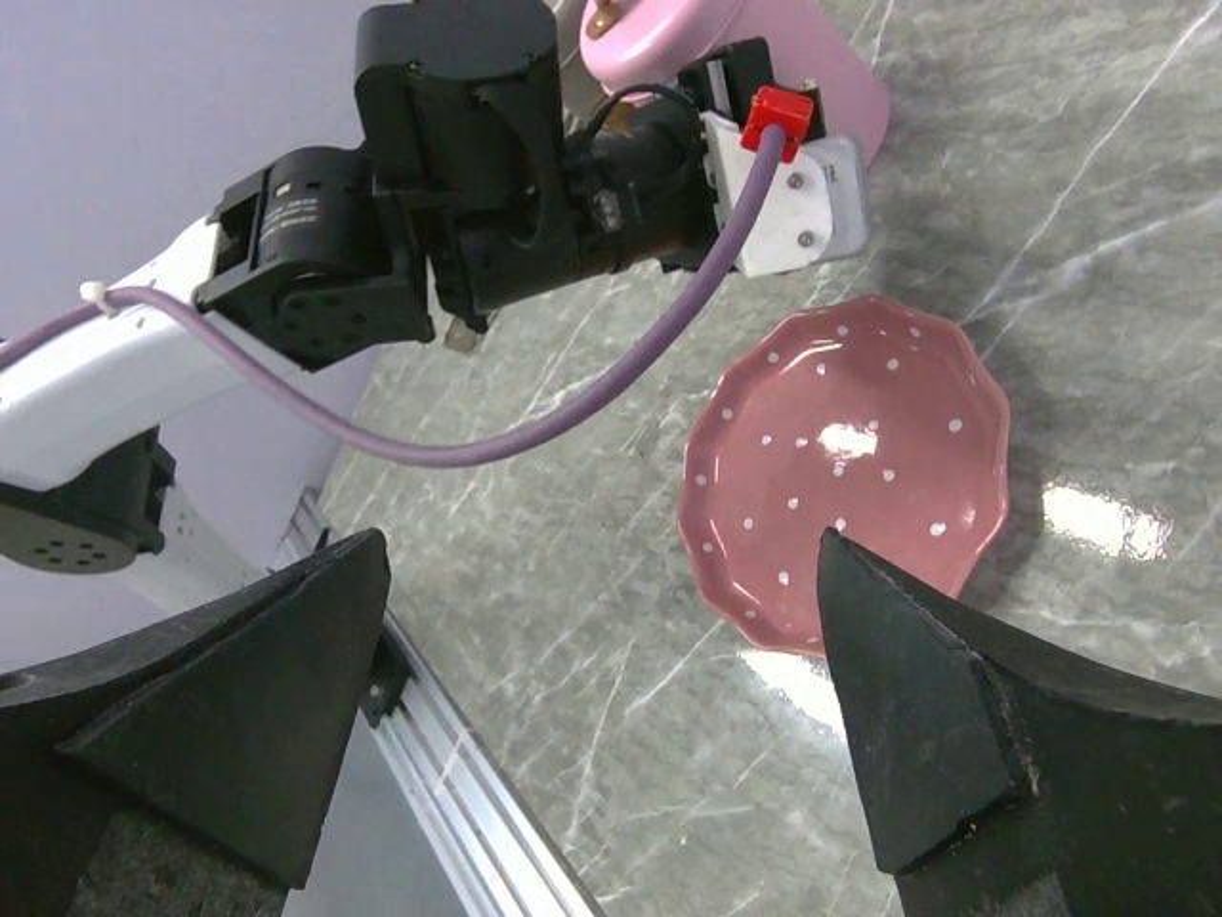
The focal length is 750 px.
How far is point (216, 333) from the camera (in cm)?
29.4
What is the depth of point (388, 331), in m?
0.309
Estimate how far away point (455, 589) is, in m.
0.663
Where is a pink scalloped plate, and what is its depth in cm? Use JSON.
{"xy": [860, 421], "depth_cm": 40.5}
